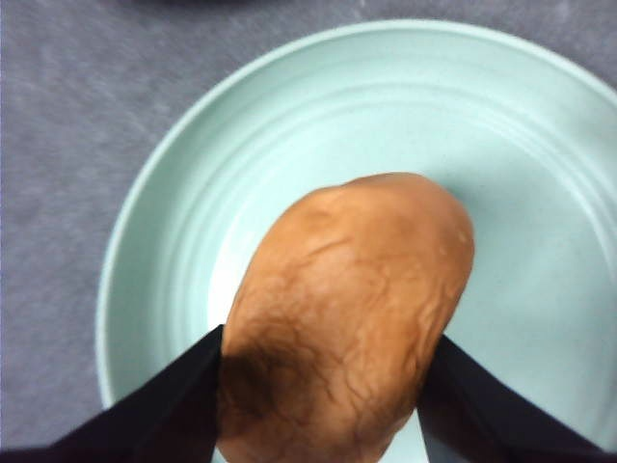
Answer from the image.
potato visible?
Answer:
yes
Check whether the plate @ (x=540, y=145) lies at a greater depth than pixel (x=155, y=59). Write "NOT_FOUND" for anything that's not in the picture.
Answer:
no
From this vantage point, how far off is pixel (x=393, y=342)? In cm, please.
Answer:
8.0
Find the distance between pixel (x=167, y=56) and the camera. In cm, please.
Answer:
19.0
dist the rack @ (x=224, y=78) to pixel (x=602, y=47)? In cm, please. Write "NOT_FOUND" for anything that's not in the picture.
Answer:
NOT_FOUND
